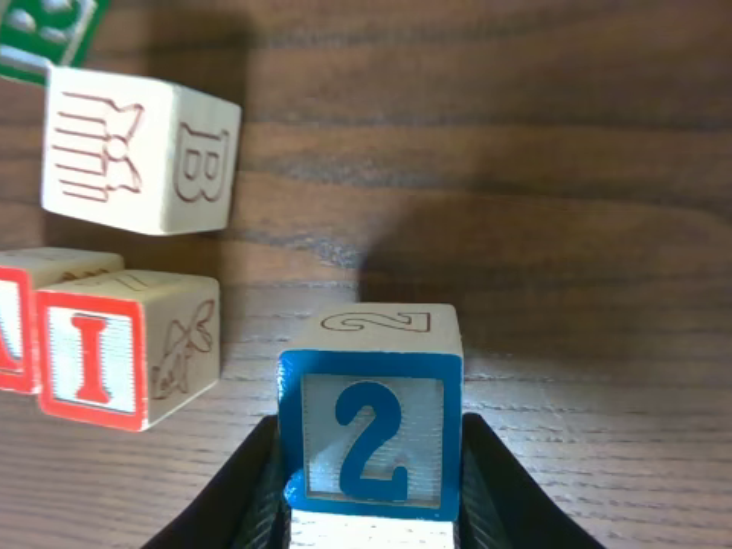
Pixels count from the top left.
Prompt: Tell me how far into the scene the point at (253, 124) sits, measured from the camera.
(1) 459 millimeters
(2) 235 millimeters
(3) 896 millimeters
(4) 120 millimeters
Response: 4

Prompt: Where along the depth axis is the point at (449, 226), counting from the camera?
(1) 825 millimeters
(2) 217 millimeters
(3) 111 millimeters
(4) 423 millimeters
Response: 3

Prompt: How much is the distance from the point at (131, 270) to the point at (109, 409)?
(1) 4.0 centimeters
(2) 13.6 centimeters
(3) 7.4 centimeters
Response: 1

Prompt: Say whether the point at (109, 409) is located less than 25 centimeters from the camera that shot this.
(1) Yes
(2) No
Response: 1

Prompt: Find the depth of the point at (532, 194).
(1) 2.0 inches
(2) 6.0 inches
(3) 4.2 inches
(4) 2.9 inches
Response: 3

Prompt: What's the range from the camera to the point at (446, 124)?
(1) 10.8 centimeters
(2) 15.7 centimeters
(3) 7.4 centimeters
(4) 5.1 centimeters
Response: 1

